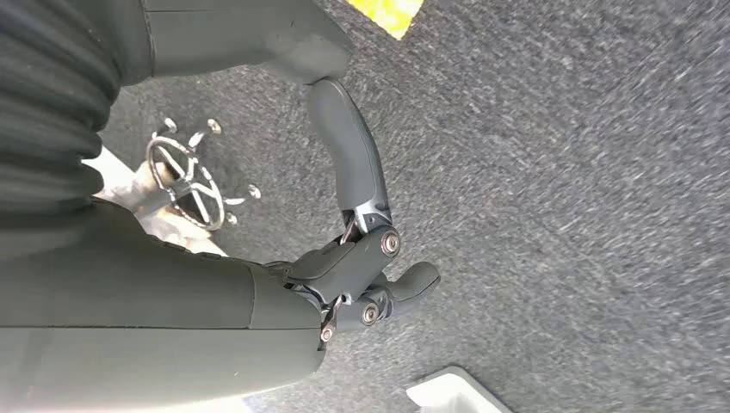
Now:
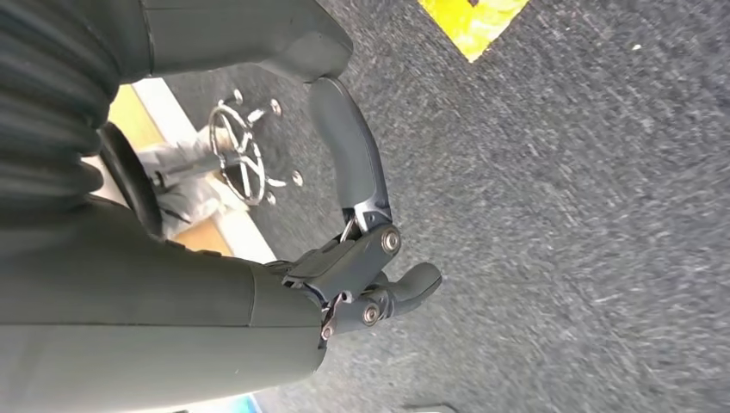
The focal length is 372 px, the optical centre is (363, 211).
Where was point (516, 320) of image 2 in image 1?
[496, 267]
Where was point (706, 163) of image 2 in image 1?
[621, 85]
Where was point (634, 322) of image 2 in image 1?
[595, 238]
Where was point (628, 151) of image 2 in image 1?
[557, 90]
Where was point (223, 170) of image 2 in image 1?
[175, 203]
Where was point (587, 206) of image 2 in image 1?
[533, 147]
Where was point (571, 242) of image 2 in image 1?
[527, 183]
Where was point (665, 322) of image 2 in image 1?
[620, 230]
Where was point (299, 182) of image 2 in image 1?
[257, 195]
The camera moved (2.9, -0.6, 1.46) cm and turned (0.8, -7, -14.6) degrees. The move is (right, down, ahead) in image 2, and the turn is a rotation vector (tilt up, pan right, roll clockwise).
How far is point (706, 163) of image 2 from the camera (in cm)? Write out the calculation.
In image 1: (621, 85)
Lens distortion: small
Without the rotation = (621, 85) rotated by (-0.8, 7, 14.6) degrees = (720, 160)
Disparity in x = 720 − 706 = 14 px
Pixels from centre = 720 − 363 = 357 px
Depth = (focal length × move right − pixels from centre × move ahead) ÷ disparity = (372 × 2.9 − 357 × 1.46) ÷ 14 = (1078.8 − 521.22) ÷ 14 = 557.58 ÷ 14 = 39.8 cm
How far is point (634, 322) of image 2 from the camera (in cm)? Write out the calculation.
In image 1: (595, 238)
Lens distortion: small
Without the rotation = (595, 238) rotated by (-0.8, 7, 14.6) degrees = (647, 315)
Disparity in x = 647 − 634 = 13 px
Pixels from centre = 647 − 363 = 284 px
Depth = (focal length × move right − pixels from centre × move ahead) ÷ disparity = (372 × 2.9 − 284 × 1.46) ÷ 13 = (1078.8 − 414.64) ÷ 13 = 664.16 ÷ 13 = 51.1 cm
